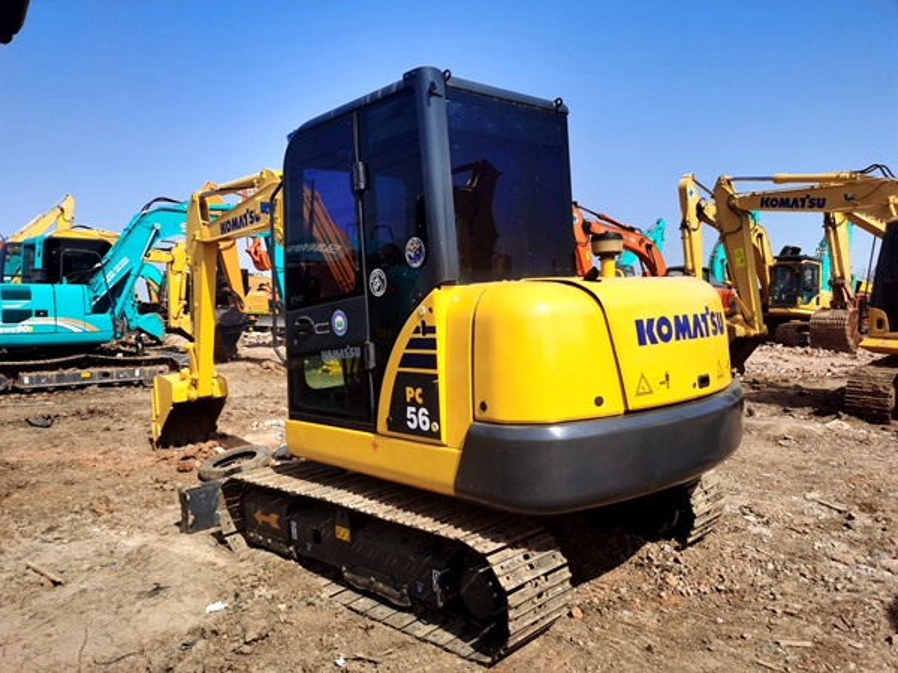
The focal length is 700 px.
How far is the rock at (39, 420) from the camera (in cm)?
870.0
